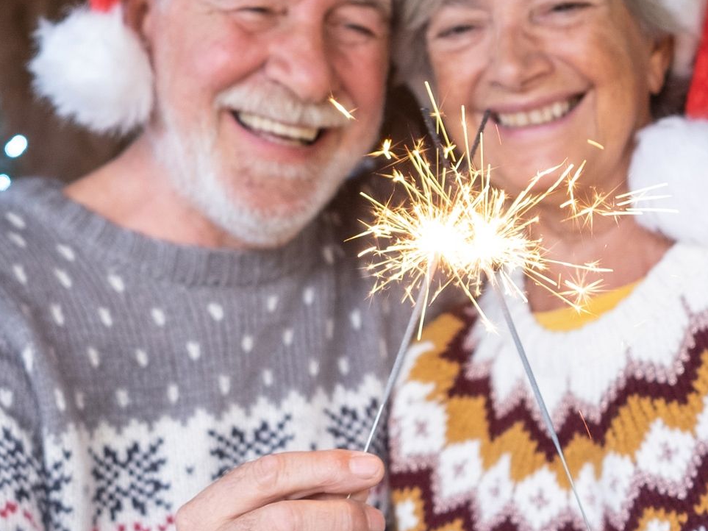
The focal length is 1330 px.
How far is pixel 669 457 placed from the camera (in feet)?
4.70

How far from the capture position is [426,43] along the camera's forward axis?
1675mm

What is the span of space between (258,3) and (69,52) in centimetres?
29

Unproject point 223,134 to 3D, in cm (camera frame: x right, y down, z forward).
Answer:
(-16, -16, 165)

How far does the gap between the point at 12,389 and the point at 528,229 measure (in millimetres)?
626

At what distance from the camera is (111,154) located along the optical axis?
10.4ft

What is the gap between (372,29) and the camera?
1698 millimetres

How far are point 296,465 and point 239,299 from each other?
0.74 meters

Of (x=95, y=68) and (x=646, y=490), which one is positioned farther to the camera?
(x=95, y=68)

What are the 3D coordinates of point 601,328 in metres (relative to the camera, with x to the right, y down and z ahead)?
(0.28, 0.07, 1.53)

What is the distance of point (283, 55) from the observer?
161 cm

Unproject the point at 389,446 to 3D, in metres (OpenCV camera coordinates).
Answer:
(0.04, 0.23, 1.70)

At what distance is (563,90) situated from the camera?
1509 mm

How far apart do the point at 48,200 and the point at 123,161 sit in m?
0.12

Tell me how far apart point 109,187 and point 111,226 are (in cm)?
9

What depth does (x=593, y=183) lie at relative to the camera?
5.15 feet

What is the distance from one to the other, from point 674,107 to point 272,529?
996 millimetres

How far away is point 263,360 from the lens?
5.55 ft

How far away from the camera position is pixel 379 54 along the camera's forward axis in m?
1.70
